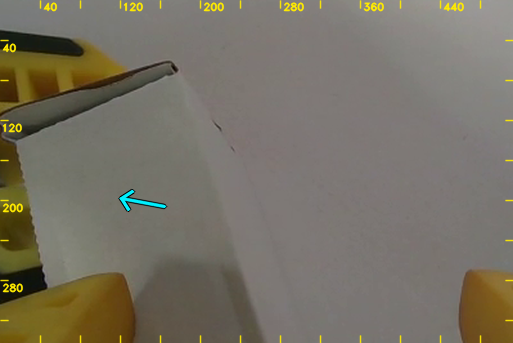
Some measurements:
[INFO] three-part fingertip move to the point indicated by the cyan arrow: Left: 34 mm, then up: 13 mm, then forward: 13 mm
